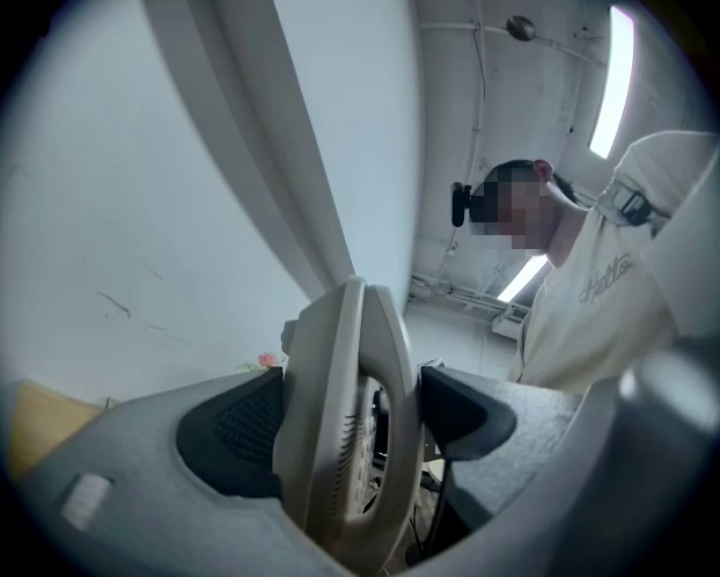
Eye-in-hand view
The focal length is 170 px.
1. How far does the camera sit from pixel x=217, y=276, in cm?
approximately 36.2 centimeters
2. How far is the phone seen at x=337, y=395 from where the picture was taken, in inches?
approximately 2.6 inches
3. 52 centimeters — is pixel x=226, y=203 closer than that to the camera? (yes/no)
yes
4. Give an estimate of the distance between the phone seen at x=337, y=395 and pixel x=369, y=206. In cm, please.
approximately 70.4 centimeters
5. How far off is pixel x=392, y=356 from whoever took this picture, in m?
approximately 0.073 meters
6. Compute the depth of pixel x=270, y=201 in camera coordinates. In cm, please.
approximately 43.8 centimeters
